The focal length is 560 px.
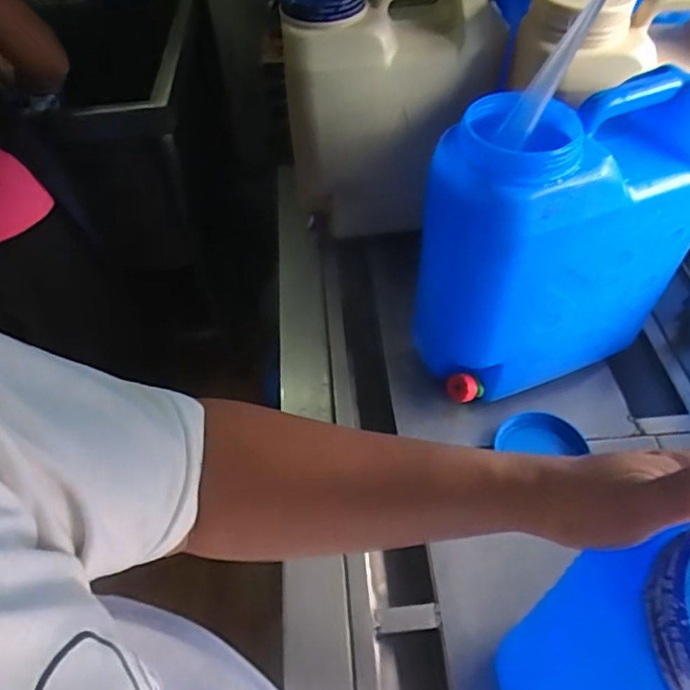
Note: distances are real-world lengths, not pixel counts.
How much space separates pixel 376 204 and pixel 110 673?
850 mm

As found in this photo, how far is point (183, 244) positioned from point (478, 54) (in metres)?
0.66

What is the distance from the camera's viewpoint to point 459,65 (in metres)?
0.77

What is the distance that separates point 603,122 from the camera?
0.55 metres

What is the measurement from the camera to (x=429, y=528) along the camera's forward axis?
0.34m

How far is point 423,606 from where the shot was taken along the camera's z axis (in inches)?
27.12

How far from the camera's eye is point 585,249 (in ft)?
1.90

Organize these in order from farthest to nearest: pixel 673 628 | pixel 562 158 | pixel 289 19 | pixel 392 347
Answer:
pixel 392 347
pixel 289 19
pixel 562 158
pixel 673 628

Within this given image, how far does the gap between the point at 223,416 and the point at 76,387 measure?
0.09 meters

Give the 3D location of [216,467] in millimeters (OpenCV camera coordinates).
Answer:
(-75, 70, 332)

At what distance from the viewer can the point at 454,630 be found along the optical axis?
67.4 cm

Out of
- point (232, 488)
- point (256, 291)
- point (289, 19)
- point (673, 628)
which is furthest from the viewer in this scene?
point (256, 291)

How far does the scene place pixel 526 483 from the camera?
319mm

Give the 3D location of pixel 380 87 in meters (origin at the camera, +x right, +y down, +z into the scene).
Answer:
(0.051, -0.373, 0.785)

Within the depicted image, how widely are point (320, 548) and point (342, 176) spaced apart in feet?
2.35

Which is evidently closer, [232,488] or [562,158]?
[232,488]

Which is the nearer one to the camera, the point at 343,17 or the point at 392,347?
the point at 343,17

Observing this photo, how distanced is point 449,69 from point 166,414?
0.67 m

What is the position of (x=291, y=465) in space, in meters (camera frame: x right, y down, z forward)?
(-0.032, 0.070, 0.339)

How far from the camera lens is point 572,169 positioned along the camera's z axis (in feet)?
1.71

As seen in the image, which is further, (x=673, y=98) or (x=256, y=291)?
(x=256, y=291)

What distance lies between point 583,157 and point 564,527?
363 mm

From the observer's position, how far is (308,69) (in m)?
0.74
